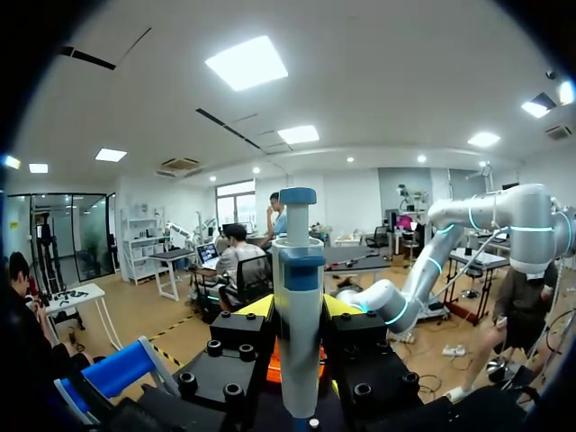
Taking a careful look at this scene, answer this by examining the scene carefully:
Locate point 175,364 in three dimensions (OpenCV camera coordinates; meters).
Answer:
(-1.120, 1.287, 1.140)

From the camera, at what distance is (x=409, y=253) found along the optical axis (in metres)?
4.07

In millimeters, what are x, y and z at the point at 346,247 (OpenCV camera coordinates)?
(725, 333, 2703)

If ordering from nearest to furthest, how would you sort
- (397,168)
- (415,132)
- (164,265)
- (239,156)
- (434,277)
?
(434,277), (415,132), (239,156), (164,265), (397,168)

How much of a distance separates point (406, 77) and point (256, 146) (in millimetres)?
2792

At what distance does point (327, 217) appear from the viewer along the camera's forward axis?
523.0cm

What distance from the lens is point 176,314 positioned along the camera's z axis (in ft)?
6.85

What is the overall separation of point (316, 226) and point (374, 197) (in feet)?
6.61

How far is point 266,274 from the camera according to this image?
5.779 feet

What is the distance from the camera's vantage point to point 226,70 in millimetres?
1176

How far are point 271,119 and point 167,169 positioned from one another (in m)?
3.05

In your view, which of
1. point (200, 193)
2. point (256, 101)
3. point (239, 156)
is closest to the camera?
point (256, 101)

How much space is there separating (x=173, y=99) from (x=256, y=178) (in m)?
4.09

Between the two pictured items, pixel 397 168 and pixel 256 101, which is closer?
pixel 256 101

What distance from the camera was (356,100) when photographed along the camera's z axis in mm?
1907

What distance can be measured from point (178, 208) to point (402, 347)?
19.045 ft

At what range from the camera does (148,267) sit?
135.17 inches

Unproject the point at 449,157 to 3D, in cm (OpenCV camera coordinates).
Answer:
(376.7, -166.0, 338.6)

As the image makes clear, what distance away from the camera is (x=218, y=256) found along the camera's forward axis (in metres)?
2.27

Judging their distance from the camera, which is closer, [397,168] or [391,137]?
[391,137]

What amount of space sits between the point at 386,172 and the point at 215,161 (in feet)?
14.79

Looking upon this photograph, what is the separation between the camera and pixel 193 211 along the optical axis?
535.2cm
